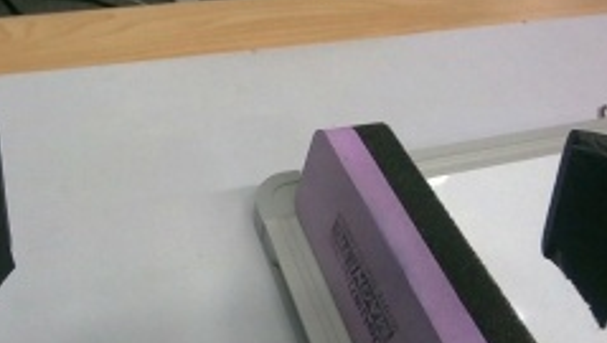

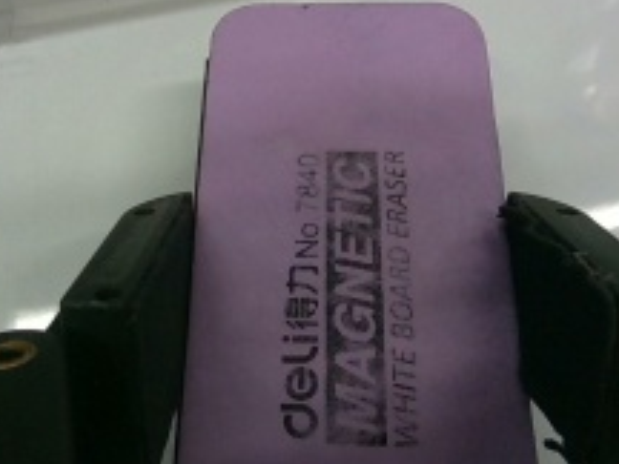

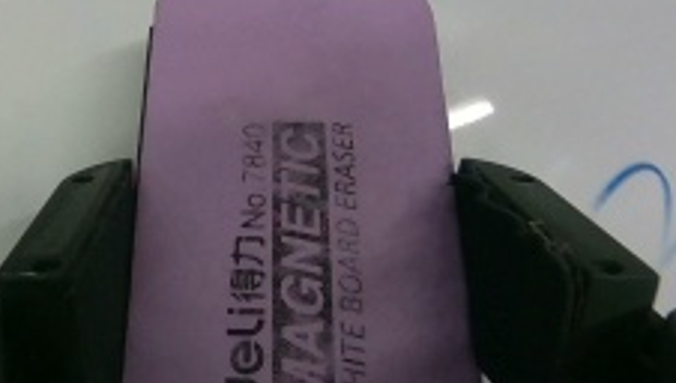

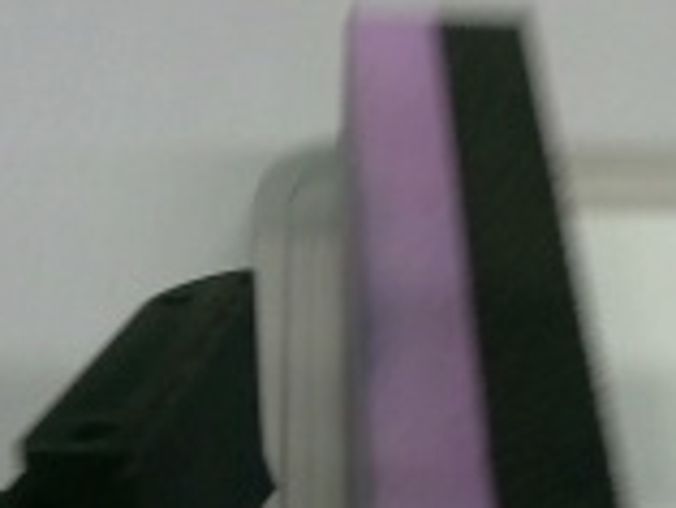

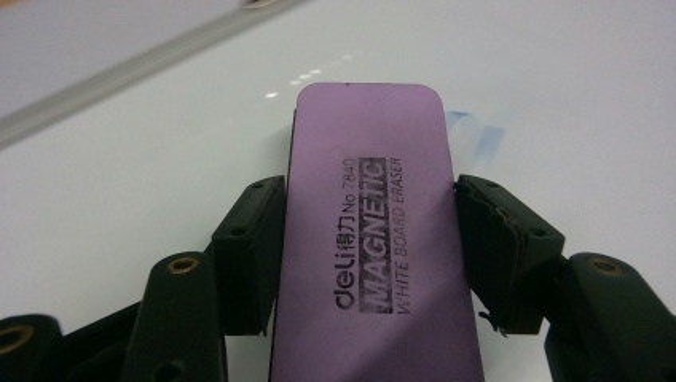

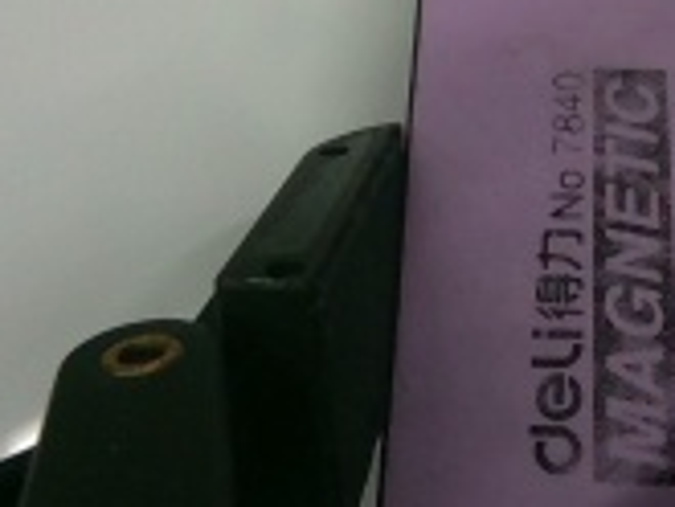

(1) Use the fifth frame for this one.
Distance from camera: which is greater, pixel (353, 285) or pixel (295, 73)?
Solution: pixel (295, 73)
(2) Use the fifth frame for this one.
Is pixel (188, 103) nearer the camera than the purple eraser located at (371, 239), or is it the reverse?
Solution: purple eraser located at (371, 239)
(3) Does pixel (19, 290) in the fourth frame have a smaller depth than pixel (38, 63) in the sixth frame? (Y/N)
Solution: N
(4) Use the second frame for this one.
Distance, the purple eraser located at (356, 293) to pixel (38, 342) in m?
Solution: 0.040
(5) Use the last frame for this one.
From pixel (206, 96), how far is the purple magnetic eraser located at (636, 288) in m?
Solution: 0.082
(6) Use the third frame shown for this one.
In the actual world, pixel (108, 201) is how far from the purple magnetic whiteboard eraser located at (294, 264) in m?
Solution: 0.025
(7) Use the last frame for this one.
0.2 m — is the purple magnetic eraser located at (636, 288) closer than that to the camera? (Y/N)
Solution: Y
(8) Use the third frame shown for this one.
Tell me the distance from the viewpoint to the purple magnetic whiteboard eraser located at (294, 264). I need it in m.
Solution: 0.084
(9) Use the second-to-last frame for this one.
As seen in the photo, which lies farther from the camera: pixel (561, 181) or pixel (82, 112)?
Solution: pixel (82, 112)
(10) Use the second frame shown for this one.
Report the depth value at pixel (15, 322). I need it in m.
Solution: 0.126
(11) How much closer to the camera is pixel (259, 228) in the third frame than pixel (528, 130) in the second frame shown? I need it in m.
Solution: 0.059
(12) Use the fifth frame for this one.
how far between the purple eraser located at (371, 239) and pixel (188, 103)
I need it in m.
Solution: 0.116
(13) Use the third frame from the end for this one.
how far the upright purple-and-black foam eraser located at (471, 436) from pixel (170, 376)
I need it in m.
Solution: 0.035
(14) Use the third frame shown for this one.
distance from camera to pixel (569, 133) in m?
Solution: 0.145
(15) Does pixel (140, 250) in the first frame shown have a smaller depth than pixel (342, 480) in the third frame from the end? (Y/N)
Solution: N
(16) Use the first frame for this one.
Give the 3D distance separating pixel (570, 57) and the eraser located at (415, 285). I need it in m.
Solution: 0.272
